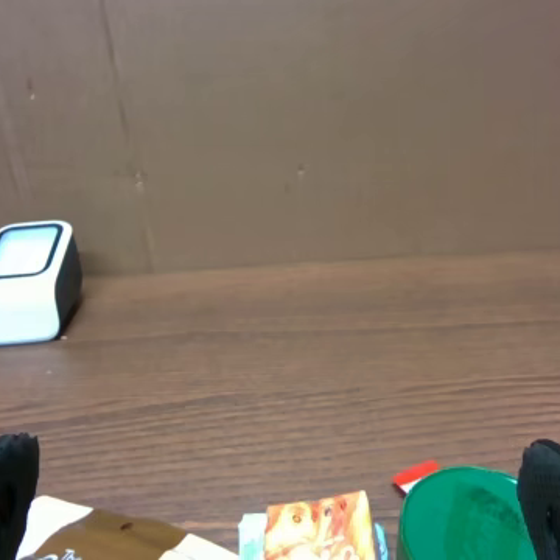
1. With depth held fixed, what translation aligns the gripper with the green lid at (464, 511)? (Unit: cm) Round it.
7cm to the right / 9cm down
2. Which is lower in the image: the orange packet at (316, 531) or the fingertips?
The orange packet at (316, 531)
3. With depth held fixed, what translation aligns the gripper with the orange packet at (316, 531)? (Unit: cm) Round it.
2cm to the right / 13cm down
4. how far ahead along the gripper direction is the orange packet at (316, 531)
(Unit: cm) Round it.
9cm
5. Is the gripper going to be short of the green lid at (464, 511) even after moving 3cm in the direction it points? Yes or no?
Yes
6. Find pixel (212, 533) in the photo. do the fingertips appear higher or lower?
Higher
